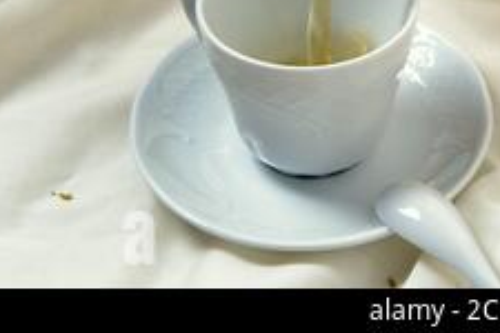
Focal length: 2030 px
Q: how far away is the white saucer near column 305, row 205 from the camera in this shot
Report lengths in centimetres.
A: around 77.1 centimetres
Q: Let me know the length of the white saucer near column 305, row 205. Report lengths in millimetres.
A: around 136 millimetres
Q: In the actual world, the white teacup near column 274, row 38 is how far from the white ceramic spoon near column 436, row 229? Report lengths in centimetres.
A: around 11.3 centimetres
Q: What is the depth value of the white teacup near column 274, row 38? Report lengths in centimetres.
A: around 81.0 centimetres
